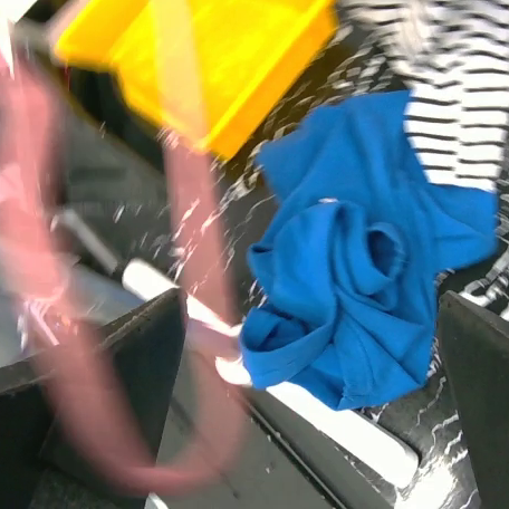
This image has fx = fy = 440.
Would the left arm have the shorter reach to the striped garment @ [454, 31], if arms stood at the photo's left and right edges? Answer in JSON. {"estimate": "no"}
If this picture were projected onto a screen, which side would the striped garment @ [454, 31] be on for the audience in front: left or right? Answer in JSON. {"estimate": "right"}
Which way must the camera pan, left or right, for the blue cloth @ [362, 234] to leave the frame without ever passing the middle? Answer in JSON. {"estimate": "left"}
